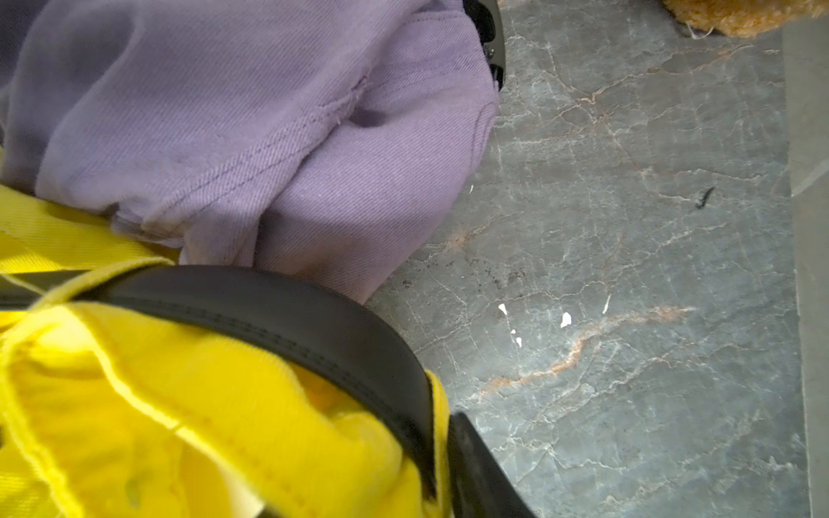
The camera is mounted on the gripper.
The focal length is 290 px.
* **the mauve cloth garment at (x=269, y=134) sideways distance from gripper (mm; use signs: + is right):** -54
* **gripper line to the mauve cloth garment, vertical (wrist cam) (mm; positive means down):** -78
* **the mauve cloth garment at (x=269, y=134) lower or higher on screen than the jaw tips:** higher
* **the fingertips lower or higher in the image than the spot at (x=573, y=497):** higher
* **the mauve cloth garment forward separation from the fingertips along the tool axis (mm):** 64
